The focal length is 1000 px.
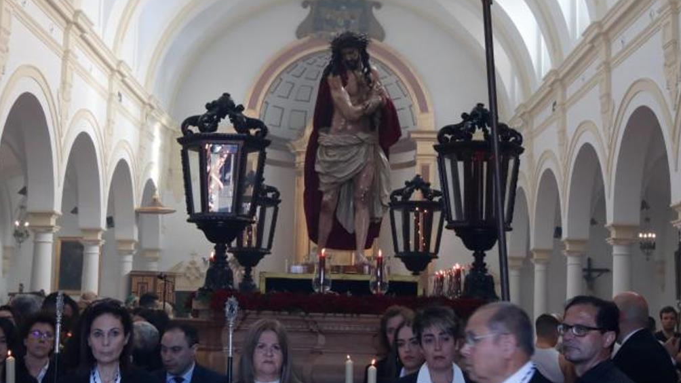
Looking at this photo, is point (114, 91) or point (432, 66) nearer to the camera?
point (114, 91)

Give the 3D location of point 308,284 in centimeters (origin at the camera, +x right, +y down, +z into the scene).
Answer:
(-28, 82, 880)

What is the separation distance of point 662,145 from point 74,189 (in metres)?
15.9

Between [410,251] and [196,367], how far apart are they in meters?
6.87

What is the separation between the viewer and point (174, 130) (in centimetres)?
2669

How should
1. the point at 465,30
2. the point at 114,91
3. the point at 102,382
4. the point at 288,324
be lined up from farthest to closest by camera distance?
1. the point at 465,30
2. the point at 114,91
3. the point at 288,324
4. the point at 102,382

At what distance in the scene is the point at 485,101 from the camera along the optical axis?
2737cm

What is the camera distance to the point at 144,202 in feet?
85.1

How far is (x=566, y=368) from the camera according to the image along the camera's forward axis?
20.3 ft

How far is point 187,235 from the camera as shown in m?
25.8

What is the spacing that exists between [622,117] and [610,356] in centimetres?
1193

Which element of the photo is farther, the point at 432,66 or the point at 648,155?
the point at 432,66

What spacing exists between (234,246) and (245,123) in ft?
11.9

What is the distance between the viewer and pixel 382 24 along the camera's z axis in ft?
87.0

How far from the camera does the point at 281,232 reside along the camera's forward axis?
26775 millimetres

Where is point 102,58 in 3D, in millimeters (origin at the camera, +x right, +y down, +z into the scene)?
(-4611, -2565, 19284)

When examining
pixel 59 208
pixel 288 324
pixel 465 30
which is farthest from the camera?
pixel 465 30

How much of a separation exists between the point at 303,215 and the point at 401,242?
13.5 m

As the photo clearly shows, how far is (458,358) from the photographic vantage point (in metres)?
5.70

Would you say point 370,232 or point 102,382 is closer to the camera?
point 102,382

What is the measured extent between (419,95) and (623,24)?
1057 centimetres

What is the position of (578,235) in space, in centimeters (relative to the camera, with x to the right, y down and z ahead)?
(464, 85, 1945)

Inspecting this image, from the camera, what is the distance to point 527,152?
2409 cm
